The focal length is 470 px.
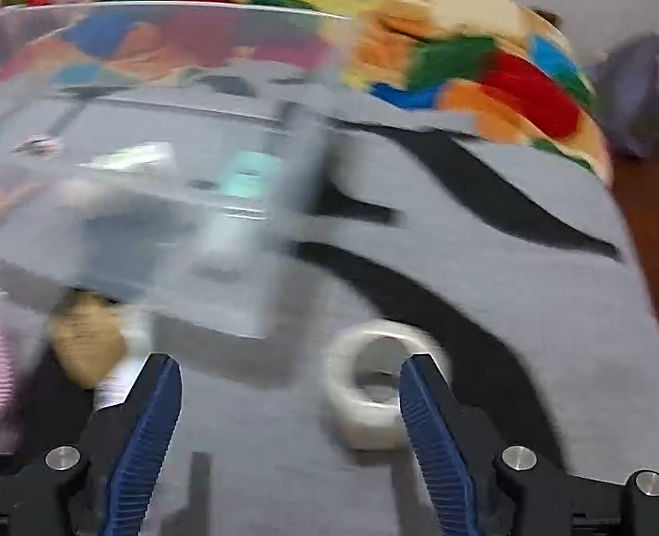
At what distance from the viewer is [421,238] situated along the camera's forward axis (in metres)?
0.220

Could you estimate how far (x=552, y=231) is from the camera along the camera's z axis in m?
0.228

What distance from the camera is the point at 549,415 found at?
0.160 meters

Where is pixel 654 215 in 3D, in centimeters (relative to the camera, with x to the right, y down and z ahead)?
(103.4, -15.1, 123.6)

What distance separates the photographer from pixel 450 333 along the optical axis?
0.184 meters

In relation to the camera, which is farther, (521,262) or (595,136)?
(595,136)

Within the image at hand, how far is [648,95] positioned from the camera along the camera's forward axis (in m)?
1.251

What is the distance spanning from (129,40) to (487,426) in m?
0.284

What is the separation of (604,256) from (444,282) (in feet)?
0.311

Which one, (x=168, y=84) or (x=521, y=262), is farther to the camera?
(x=168, y=84)

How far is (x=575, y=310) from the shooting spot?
0.193 meters

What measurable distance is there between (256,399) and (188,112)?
0.646 ft

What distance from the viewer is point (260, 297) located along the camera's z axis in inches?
6.49

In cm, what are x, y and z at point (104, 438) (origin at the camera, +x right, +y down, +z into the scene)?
(-4.2, 3.3, 7.9)

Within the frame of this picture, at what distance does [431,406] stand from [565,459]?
0.305ft

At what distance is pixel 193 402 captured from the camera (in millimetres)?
158

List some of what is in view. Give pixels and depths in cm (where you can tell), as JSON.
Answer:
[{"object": "colourful patchwork quilt", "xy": [373, 24], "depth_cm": 72.8}, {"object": "white tape roll", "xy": [381, 385], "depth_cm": 16.8}, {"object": "brown eraser block", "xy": [88, 339], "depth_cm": 15.1}, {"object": "clear plastic bin", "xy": [111, 170]}]

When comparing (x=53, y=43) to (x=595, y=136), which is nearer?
(x=53, y=43)
